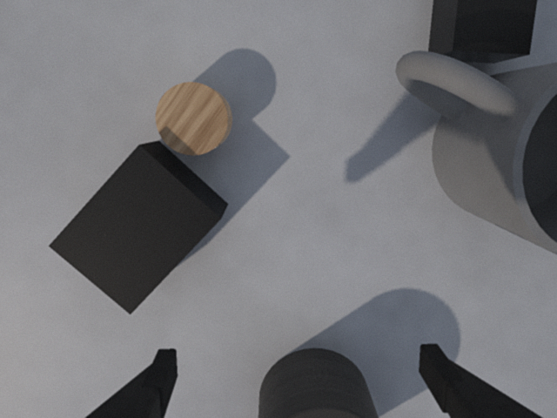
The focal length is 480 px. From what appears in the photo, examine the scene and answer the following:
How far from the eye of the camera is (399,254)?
0.23 metres

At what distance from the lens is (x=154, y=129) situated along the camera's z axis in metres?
0.22

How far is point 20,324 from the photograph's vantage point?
23.6 centimetres

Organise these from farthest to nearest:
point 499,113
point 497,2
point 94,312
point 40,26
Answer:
point 94,312 → point 40,26 → point 497,2 → point 499,113

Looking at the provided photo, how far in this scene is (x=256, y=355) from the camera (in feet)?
0.79

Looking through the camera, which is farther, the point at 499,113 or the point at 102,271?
the point at 102,271

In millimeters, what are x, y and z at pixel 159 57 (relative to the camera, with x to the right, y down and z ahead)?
(-53, -67, 213)

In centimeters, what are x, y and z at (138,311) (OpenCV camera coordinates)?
(-6.9, 5.0, 23.6)

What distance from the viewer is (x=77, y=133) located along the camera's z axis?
219 mm

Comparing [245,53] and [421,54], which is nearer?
[421,54]

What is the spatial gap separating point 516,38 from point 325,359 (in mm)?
160

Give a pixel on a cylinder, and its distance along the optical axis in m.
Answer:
[193,118], 0.196 m

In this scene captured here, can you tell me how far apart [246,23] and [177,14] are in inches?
1.19

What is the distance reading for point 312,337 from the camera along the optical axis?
240mm

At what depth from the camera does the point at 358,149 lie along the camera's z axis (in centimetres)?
22.2

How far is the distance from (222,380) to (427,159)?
0.15 m

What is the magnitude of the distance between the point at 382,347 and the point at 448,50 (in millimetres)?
142

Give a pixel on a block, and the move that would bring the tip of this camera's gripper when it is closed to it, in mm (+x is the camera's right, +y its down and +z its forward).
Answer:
(139, 225), offset (-62, -43, 38)

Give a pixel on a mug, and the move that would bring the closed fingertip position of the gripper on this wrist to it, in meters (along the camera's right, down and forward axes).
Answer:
(490, 144), offset (0.066, -0.071, 0.009)

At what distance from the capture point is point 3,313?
0.770ft
